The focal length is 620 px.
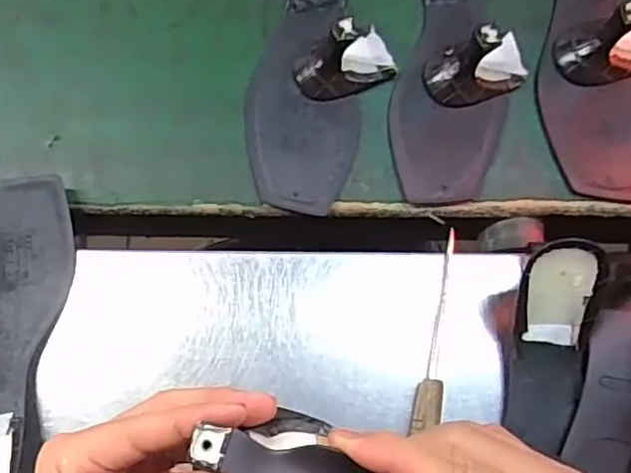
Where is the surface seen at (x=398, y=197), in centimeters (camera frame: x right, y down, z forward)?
(5.5, -2.3, 44.8)

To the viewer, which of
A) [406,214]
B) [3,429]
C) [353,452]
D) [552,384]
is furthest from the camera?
[406,214]

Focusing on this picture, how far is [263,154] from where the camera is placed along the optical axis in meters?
0.450

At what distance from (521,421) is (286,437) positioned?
0.632 feet

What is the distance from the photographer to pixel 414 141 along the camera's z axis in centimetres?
46.1

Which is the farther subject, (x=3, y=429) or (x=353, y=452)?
(x=3, y=429)

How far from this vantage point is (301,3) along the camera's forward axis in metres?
0.490

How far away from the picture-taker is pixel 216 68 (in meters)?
0.470

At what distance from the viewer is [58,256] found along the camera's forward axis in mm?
401

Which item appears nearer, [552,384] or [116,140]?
[552,384]

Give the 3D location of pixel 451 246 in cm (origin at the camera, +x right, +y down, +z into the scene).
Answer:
(8.6, 1.0, 42.0)

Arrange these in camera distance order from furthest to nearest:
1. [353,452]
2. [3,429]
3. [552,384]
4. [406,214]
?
[406,214] > [552,384] > [3,429] > [353,452]

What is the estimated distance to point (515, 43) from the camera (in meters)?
0.483

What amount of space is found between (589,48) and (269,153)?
9.13 inches

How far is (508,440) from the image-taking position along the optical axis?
0.252 metres

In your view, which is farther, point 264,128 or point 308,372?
point 264,128

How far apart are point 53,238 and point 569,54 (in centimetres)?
38.2

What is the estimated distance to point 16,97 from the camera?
1.494ft

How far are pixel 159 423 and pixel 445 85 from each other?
0.330m

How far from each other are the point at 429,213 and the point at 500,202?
4.9cm

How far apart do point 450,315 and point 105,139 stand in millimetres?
272

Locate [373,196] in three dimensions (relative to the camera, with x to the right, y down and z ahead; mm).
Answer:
(38, -24, 449)

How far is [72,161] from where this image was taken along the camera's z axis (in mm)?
444
